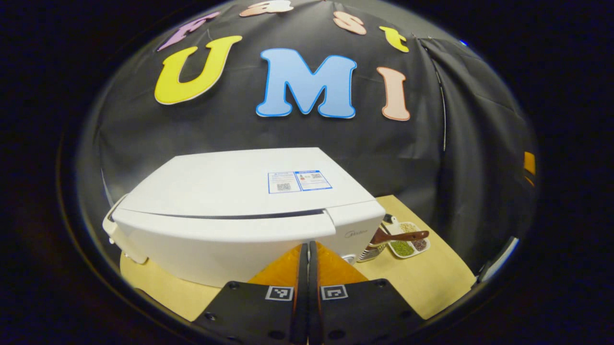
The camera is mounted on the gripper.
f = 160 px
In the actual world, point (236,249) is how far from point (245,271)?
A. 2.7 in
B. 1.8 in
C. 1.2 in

A. 2.7 in

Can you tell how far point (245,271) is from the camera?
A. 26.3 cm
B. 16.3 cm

B. 16.3 cm

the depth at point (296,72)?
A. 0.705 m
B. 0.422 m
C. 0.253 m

B. 0.422 m

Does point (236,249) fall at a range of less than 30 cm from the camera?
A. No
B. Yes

B. Yes

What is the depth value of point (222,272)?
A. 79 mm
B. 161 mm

B. 161 mm

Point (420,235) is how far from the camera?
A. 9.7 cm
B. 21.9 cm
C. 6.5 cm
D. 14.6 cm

B. 21.9 cm

